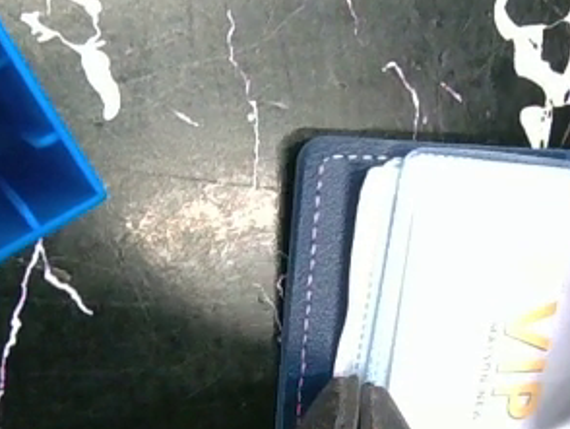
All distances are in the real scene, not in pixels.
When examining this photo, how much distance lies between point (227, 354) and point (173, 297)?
15 millimetres

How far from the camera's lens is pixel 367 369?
0.15 meters

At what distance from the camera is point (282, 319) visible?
0.470ft

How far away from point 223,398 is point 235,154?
0.148 feet

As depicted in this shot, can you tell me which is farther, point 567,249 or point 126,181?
point 567,249

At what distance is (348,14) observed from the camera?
0.14 meters

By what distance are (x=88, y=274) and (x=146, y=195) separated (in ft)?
0.05

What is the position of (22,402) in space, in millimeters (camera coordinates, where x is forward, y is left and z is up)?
(126, 43, -31)

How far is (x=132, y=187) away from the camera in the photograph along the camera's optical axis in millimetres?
127

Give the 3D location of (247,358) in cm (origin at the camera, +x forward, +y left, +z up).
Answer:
(14.2, 0.7, -2.7)

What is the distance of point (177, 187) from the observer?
0.13 metres

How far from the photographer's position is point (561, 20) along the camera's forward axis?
159mm

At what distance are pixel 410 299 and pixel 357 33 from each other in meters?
0.05

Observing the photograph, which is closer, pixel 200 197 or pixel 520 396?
pixel 200 197

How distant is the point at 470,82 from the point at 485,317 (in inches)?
1.85

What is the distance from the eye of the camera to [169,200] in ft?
0.43

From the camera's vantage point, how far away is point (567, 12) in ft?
0.52

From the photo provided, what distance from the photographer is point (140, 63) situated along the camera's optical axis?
125mm

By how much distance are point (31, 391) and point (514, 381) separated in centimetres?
9.5

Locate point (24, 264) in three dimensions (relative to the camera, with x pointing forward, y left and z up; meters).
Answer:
(0.122, 0.040, -0.008)
